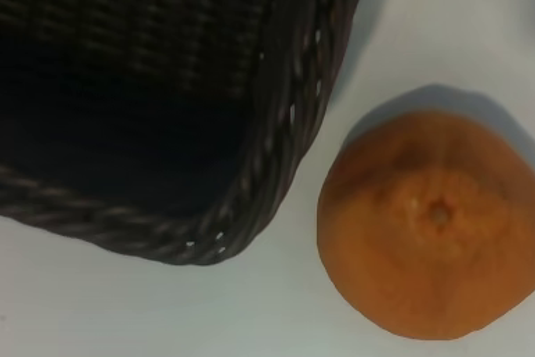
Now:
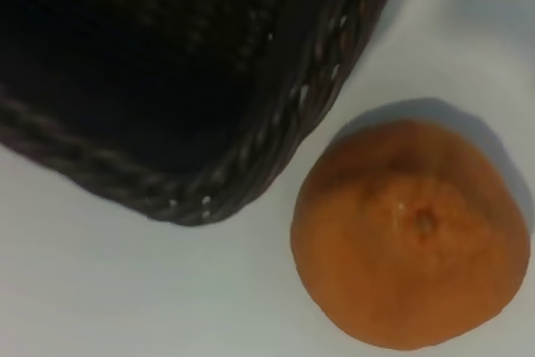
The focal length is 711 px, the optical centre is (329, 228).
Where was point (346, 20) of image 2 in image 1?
[320, 33]
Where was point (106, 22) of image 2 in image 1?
[103, 77]
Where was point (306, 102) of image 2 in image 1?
[296, 122]
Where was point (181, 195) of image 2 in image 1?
[194, 236]
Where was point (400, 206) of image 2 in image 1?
[413, 202]
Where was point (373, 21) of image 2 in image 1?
[346, 29]
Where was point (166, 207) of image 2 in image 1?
[183, 251]
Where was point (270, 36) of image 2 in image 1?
[260, 57]
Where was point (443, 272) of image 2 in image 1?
[470, 259]
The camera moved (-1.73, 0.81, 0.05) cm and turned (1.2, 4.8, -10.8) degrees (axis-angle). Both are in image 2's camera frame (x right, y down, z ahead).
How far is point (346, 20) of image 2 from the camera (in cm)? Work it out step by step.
Same point in image 1: (320, 33)
Lens distortion: small
Corrected for the turn = (320, 33) rotated by (-1.2, -4.8, 10.8) degrees = (296, 45)
Shift in x = 296 - 346 = -50 px
Pixels from centre = 296 - 329 = -33 px
Depth = (focal length × move right - pixels from centre × move ahead) / shift = (711 × (-1.73) - (-33) × 0.05) / (-50) = (-1230.03 - (-1.65)) / (-50) = -1228.38 / (-50) = 24.6 cm
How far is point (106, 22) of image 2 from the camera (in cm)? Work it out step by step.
Same point in image 1: (103, 77)
Lens distortion: small
Corrected for the turn = (103, 77) rotated by (-1.2, -4.8, 10.8) degrees = (69, 42)
Shift in x = 69 - 106 = -37 px
Pixels from centre = 69 - 329 = -260 px
Depth = (focal length × move right - pixels from centre × move ahead) / shift = (711 × (-1.73) - (-260) × 0.05) / (-37) = (-1230.03 - (-13)) / (-37) = -1217.03 / (-37) = 32.9 cm
